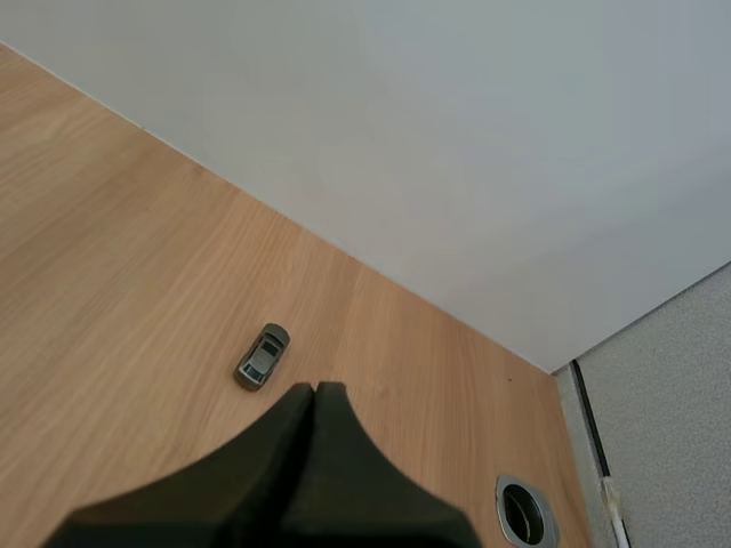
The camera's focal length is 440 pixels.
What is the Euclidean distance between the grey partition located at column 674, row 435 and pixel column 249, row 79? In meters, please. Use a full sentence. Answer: distance from the grey partition located at column 674, row 435 to pixel column 249, row 79 is roughly 0.552 m
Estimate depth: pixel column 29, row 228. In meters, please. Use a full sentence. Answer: Relative to the camera, pixel column 29, row 228 sits at a depth of 0.333 m.
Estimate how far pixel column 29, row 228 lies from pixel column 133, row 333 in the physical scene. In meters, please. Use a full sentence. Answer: distance from pixel column 133, row 333 to pixel column 29, row 228 is roughly 0.115 m
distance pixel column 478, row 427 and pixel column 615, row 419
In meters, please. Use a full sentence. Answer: A straight line from pixel column 478, row 427 to pixel column 615, row 419 would be 0.174 m long.
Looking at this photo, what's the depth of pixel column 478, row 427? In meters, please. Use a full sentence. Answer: From where the picture was taken, pixel column 478, row 427 is about 0.475 m away.
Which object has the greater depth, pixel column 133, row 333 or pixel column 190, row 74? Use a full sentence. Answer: Measured from the camera, the farther of pixel column 133, row 333 and pixel column 190, row 74 is pixel column 190, row 74.
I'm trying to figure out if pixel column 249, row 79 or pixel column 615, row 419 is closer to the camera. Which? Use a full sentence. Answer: In this photo, of pixel column 249, row 79 and pixel column 615, row 419, the one closer to the camera is pixel column 249, row 79.
